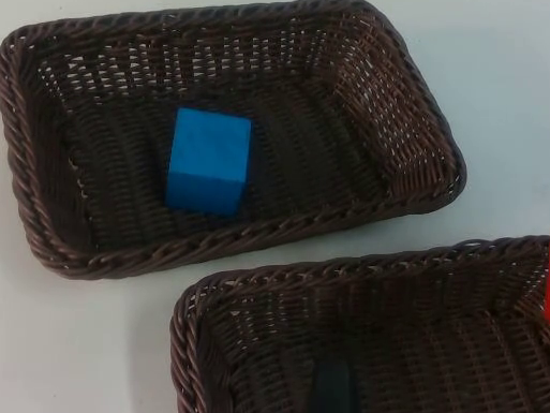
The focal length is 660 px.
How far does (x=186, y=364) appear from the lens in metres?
0.356

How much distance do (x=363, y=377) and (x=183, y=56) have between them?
263 millimetres

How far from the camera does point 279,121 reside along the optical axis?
0.518 m

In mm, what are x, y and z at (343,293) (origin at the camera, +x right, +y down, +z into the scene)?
(43, 55, 414)

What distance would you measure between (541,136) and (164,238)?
354 millimetres

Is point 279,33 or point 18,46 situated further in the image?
point 279,33

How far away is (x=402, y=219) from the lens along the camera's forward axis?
510 mm

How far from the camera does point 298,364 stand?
16.55 inches

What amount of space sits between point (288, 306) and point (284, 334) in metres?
0.024

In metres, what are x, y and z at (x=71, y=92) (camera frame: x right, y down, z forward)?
(-0.146, -0.081, 0.477)

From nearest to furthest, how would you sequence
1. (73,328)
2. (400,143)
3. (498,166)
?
(73,328)
(400,143)
(498,166)

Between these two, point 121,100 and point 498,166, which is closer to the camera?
point 121,100

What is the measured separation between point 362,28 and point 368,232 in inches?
6.36

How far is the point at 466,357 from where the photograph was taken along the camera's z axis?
448 mm

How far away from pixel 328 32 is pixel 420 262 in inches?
8.25

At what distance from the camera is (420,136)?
1.589 feet

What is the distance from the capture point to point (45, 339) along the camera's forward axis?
0.409 metres

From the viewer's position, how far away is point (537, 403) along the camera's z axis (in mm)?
440

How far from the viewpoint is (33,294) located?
42.2 cm

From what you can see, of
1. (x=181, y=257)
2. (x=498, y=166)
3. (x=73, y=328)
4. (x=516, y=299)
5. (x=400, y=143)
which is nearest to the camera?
(x=181, y=257)

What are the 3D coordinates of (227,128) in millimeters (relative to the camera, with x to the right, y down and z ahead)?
(-31, -52, 435)

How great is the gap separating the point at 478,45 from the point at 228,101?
0.878ft

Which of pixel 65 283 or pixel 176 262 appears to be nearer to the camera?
pixel 176 262
